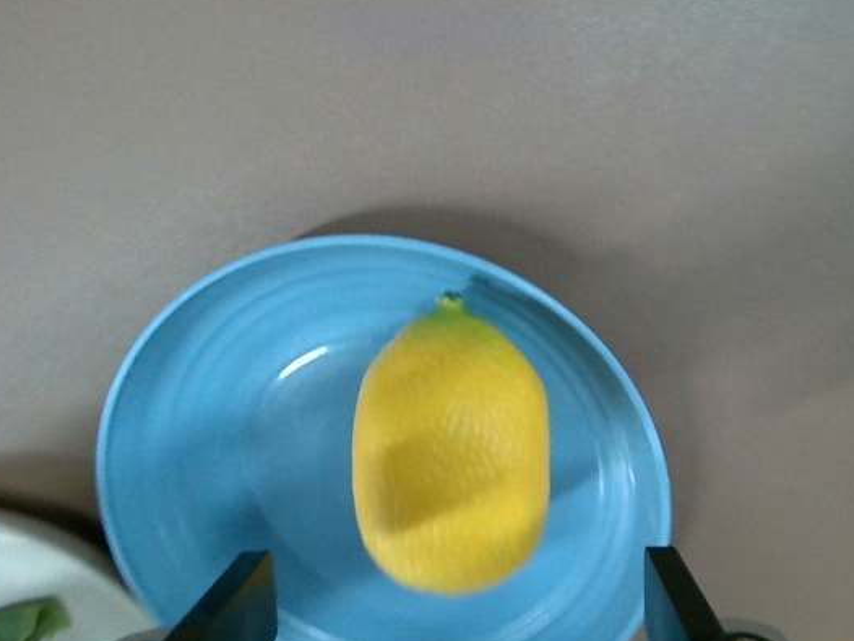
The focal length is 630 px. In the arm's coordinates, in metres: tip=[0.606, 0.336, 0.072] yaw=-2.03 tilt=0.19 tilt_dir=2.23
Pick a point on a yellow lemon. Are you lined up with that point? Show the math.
Yellow lemon: pixel (453, 450)
Going straight down, the gripper lands at: (467, 527)
Offset right in the picture ≈ -0.003 m
Offset up in the picture ≈ 0.022 m
Picture right, in the arm's axes = (cos(yaw), sin(yaw)) = (cos(-2.03), sin(-2.03)) = (-0.443, -0.896)
Picture up, in the arm's axes = (-sin(yaw), cos(yaw)) = (0.896, -0.443)
Move = offset right × picture right + offset up × picture up = -0.003 × (-0.443, -0.896) + 0.022 × (0.896, -0.443) = (0.021, -0.007) m
New position = tip + move = (0.606, 0.336) + (0.021, -0.007) = (0.627, 0.329) m
Distance to move = √(0.021² + (-0.007)²) = 0.022 m
Lined up (within 0.02 m)? 0.022 ≥ 0.02, so no
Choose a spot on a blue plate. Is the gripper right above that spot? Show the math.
Blue plate: pixel (189, 408)
Going straight down, the gripper lands at: (467, 527)
Offset right in the picture ≈ -0.108 m
Offset up in the picture ≈ 0.013 m
Picture right, in the arm's axes = (cos(yaw), sin(yaw)) = (cos(-2.03), sin(-2.03)) = (-0.443, -0.896)
Picture up, in the arm's axes = (-sin(yaw), cos(yaw)) = (0.896, -0.443)
Move = offset right × picture right + offset up × picture up = -0.108 × (-0.443, -0.896) + 0.013 × (0.896, -0.443) = (0.059, 0.091) m
New position = tip + move = (0.606, 0.336) + (0.059, 0.091) = (0.665, 0.427) m
Distance to move = √(0.059² + 0.091²) = 0.108 m
Lined up (within 0.02 m)? 0.108 ≥ 0.02, so no
